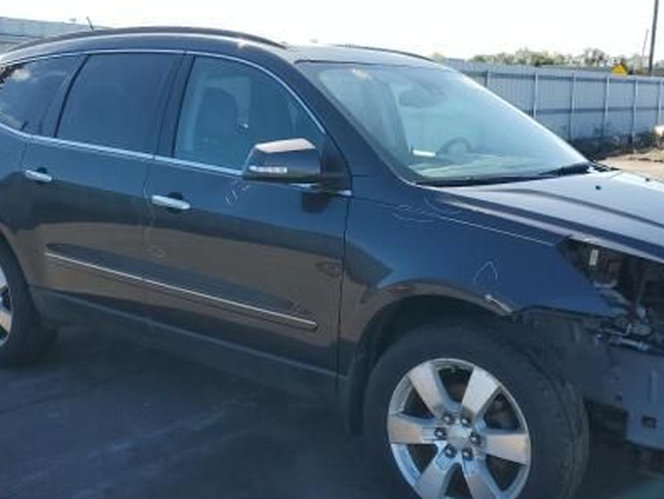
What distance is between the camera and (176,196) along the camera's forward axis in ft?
13.2

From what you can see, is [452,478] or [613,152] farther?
[613,152]

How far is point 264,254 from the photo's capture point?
3.71 m

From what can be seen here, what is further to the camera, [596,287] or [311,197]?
[311,197]

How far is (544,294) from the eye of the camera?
2925 millimetres

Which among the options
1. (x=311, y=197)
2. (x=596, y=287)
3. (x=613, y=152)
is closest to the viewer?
(x=596, y=287)

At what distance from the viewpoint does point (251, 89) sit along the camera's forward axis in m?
3.96

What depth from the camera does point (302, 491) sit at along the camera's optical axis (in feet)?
12.2

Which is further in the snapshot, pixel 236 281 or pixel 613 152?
pixel 613 152

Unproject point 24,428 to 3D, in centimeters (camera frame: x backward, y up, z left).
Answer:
(-439, -90, 154)

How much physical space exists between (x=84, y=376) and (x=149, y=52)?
1943 mm

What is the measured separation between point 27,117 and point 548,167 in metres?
2.92

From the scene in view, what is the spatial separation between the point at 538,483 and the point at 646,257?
887 millimetres

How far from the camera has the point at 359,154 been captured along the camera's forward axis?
3518mm

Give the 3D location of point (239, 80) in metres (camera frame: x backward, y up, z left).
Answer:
(-4.01, 0.77, 0.42)

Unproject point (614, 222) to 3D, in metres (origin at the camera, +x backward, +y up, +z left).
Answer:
(-3.09, 0.10, -1.03)

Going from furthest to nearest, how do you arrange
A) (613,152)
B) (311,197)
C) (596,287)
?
(613,152) → (311,197) → (596,287)

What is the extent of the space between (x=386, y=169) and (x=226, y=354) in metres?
1.20

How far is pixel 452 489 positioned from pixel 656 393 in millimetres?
880

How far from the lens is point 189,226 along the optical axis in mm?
3978

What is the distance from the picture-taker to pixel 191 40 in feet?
14.0

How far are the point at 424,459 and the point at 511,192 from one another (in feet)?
3.69

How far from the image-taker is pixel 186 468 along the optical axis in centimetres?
393
